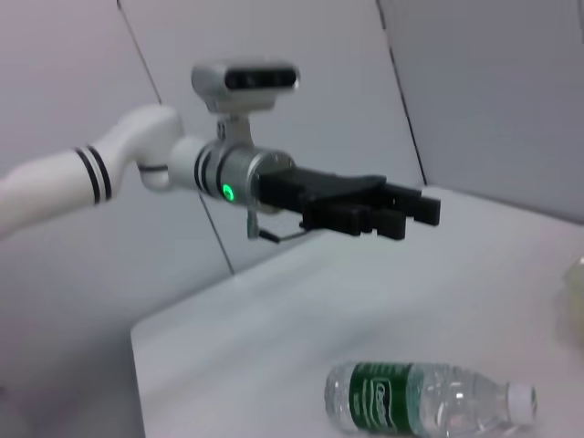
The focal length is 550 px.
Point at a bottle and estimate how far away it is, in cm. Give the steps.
Location: (429, 402)
Opposite edges: (324, 398), (535, 402)
Size in the image = √((535 - 324)² + (402 - 398)²) = 211 px
Real size ≈ 17.6 cm
Distance = focal length × real size / size in the image = 550 × 17.6 / 211 = 45.9 cm
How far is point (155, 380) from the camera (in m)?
0.73
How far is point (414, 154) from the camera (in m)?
1.05
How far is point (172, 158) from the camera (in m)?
0.55
